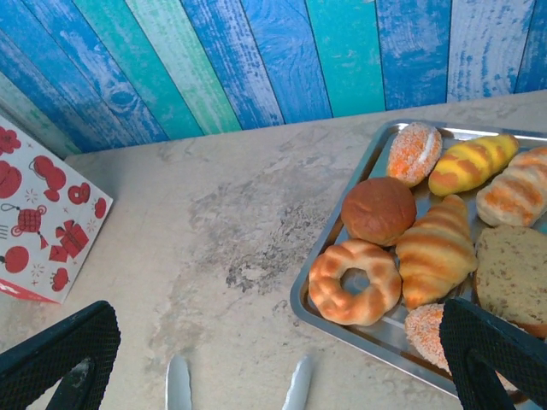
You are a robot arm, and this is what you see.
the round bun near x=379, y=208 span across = 8.8 centimetres
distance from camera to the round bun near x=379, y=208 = 39.9 centimetres
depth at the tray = 35.7 centimetres
